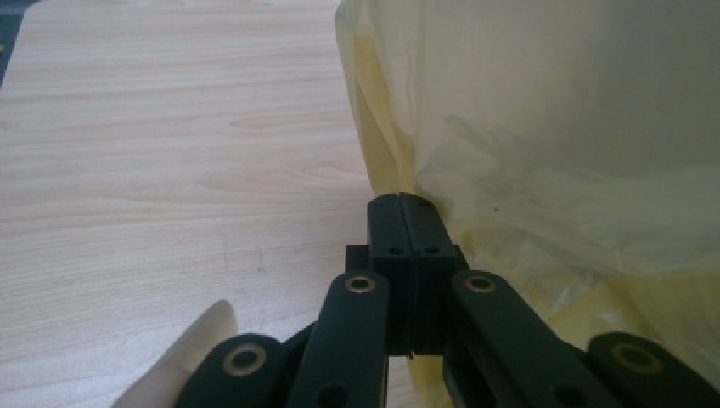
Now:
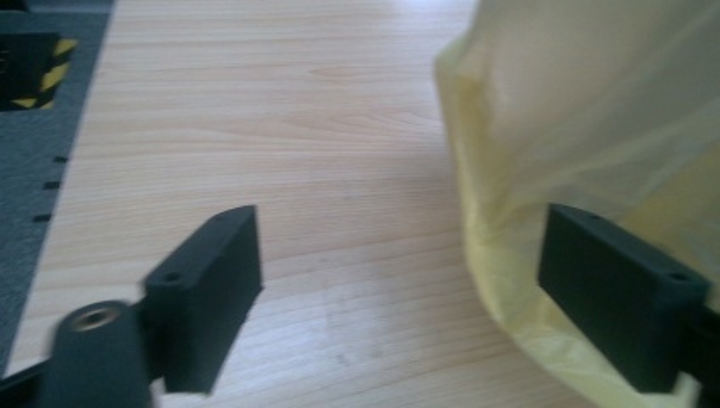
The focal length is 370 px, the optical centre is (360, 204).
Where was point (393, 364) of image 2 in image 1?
out of view
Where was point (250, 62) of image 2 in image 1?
[165, 114]
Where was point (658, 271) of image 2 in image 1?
on the gripper
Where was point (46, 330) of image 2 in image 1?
out of view
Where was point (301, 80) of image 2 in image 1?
[219, 134]
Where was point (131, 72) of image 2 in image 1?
[29, 131]
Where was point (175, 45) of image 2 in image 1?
[82, 97]
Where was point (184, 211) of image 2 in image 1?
[83, 298]
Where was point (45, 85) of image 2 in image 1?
out of view
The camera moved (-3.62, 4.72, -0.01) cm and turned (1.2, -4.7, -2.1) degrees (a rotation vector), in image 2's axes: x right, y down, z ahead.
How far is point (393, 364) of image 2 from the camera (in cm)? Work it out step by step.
Match in image 1: out of view, so can't triangulate
Depth by eye: about 18.2 cm
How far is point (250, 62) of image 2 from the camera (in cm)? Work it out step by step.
Match in image 1: (165, 114)
Lens distortion: small
Corrected for the turn = (165, 114) rotated by (-1.2, 4.7, 2.1) degrees = (206, 119)
Parallax in y = 119 - 62 = 57 px
Pixels from centre = 119 - 204 = -85 px
Depth = (focal length * move down - pixels from centre * move ahead) / parallax = (370 * 4.72 - (-85) * (-0.01)) / 57 = (1746.4 - 0.85) / 57 = 1745.55 / 57 = 30.6 cm
